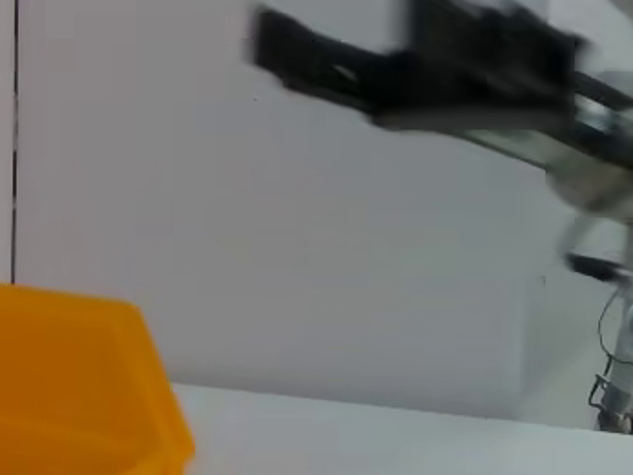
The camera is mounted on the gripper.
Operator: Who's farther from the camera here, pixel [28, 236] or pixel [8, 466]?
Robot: pixel [28, 236]
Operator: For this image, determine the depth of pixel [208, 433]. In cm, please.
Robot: about 71.3 cm
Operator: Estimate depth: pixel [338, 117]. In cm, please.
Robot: about 80.4 cm
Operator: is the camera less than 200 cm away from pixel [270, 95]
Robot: yep
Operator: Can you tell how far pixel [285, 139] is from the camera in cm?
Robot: about 81.5 cm
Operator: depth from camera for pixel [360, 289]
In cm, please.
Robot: about 81.3 cm
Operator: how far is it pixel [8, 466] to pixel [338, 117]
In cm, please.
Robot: about 38.2 cm
